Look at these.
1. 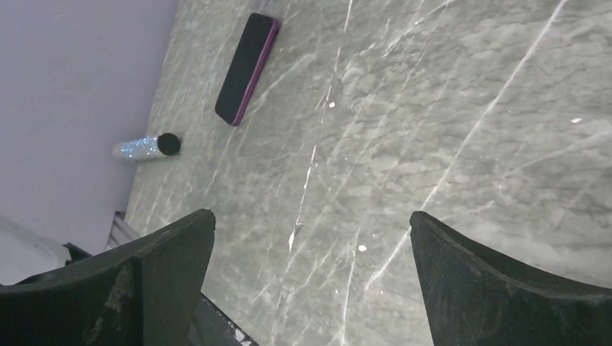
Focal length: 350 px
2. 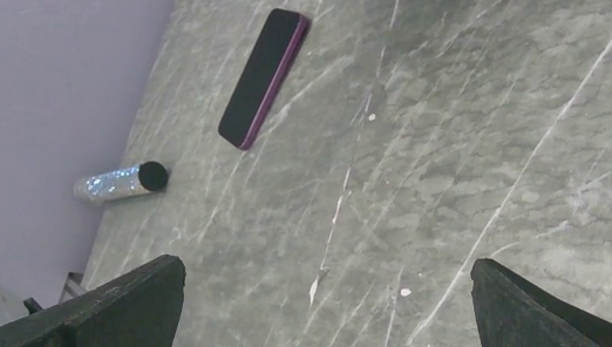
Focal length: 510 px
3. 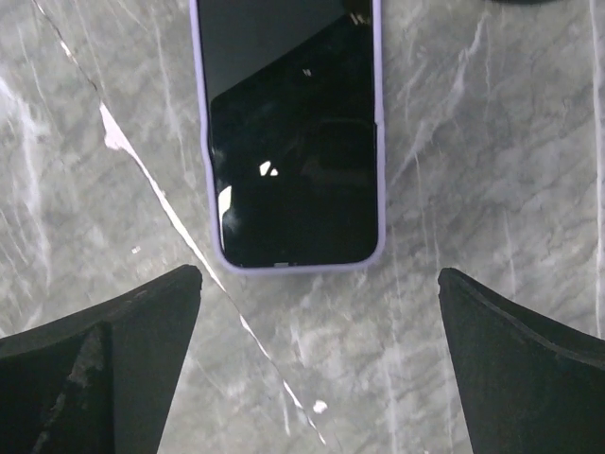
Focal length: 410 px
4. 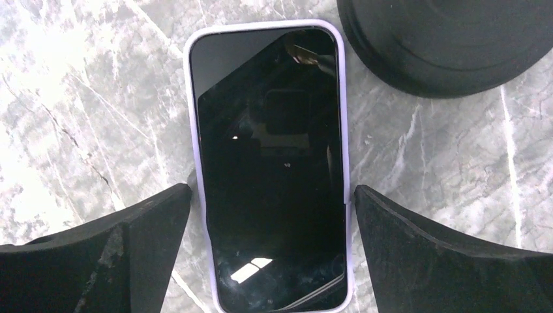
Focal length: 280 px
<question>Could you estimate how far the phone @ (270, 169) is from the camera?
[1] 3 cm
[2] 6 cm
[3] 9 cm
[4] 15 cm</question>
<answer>[4]</answer>
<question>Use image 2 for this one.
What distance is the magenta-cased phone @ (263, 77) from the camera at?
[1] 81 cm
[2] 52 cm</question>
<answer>[2]</answer>
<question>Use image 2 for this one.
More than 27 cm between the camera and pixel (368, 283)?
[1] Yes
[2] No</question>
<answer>[1]</answer>
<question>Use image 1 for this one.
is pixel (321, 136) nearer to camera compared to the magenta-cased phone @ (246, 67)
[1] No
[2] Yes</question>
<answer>[2]</answer>
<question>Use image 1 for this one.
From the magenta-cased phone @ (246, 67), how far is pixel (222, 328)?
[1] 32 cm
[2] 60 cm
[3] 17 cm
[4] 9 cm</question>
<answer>[1]</answer>
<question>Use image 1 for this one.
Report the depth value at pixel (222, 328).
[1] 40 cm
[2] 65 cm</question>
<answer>[1]</answer>
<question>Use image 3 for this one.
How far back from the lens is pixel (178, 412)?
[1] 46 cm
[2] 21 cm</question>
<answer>[2]</answer>
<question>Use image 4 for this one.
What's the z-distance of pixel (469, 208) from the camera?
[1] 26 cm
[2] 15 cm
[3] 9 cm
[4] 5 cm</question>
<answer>[2]</answer>
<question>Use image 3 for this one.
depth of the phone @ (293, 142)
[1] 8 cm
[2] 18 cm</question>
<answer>[2]</answer>
